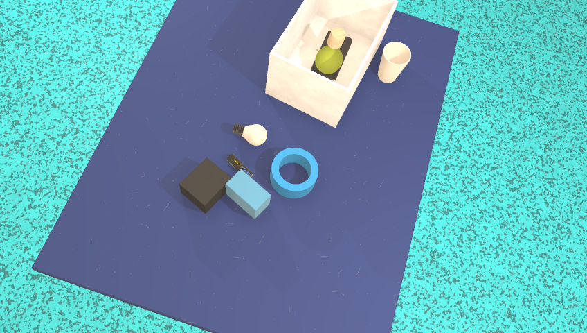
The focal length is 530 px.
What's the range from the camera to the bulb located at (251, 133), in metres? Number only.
1.26

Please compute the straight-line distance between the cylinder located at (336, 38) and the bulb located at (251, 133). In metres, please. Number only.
0.32

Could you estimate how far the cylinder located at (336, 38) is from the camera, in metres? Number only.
1.31

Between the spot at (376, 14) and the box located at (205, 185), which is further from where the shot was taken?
spot at (376, 14)

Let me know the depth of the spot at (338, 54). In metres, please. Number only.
1.34

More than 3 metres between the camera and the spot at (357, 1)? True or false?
False.

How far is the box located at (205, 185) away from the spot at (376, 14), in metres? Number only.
0.62

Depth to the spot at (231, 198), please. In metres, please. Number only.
1.24

